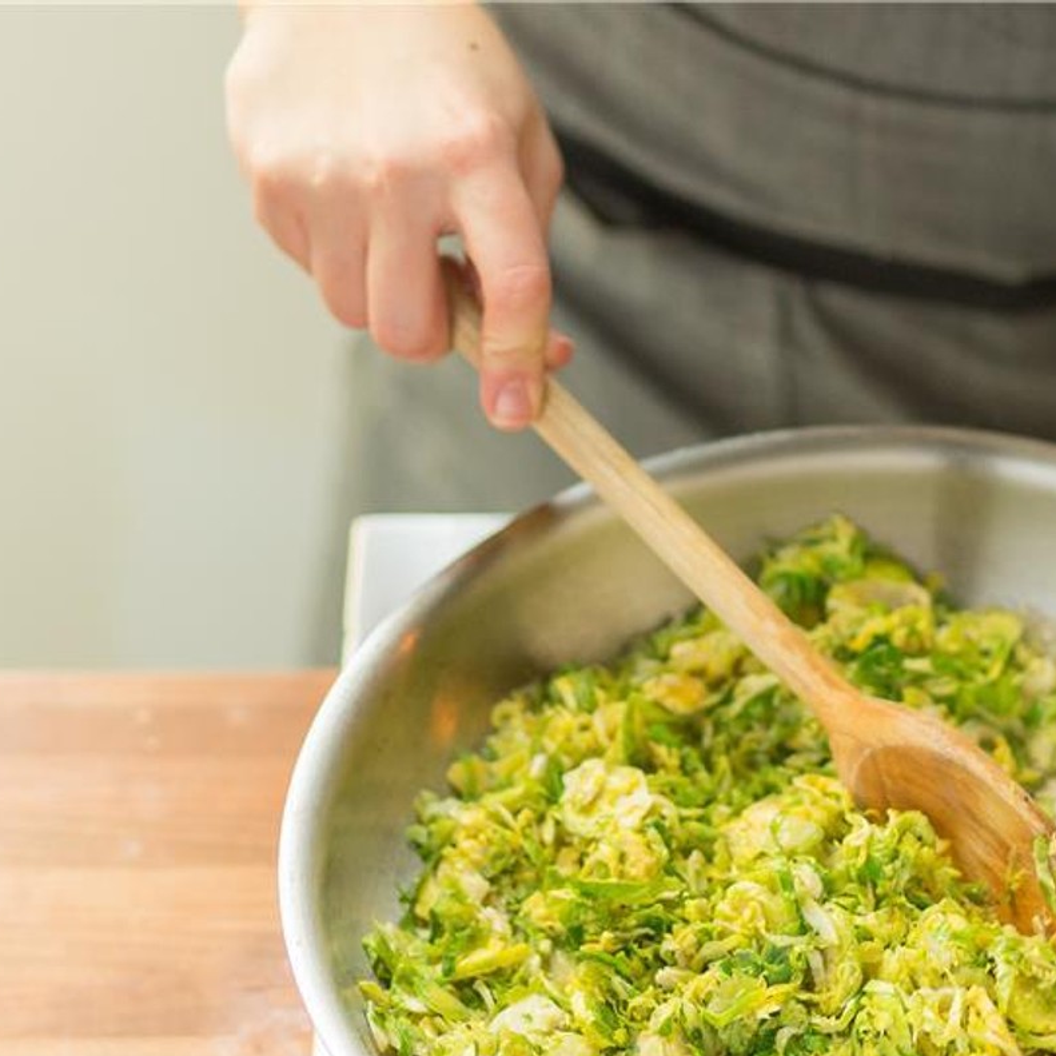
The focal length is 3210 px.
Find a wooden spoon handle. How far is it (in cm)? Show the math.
Location: (669, 528)
Edges: (447, 271), (835, 700)
Span in the image = √((835 − 447)² + (700 − 271)²) = 578 px
Actual span ≈ 15.4 cm
Depth = focal length × actual span ÷ span in the image = 3210 × 15.4 ÷ 578 = 85.5 cm
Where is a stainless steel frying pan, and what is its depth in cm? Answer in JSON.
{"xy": [1001, 562], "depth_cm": 92.0}
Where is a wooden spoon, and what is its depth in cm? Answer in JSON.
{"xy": [848, 716], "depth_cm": 85.2}
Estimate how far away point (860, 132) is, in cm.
100.0
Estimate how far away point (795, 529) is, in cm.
91.6
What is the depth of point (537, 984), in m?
0.82
